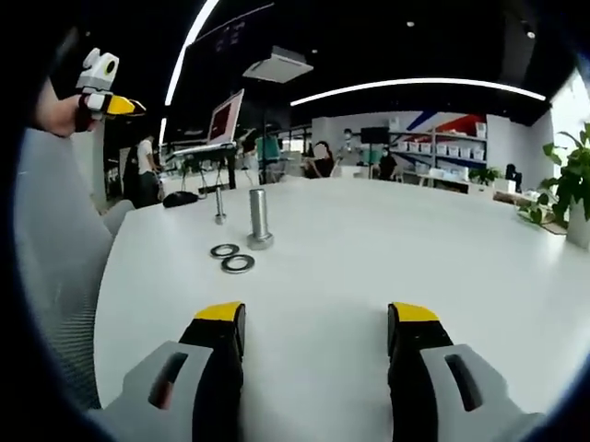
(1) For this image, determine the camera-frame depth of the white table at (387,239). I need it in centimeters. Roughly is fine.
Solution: around 23 centimeters
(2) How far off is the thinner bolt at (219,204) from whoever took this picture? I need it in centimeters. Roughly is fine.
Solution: around 30 centimeters
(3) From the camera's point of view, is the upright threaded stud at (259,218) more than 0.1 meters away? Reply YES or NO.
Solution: YES
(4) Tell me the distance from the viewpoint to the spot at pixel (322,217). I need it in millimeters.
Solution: around 324 millimeters
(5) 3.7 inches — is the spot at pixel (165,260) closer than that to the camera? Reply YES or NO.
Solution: NO
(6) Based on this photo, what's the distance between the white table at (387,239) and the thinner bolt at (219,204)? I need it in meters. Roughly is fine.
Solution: around 0.26 meters
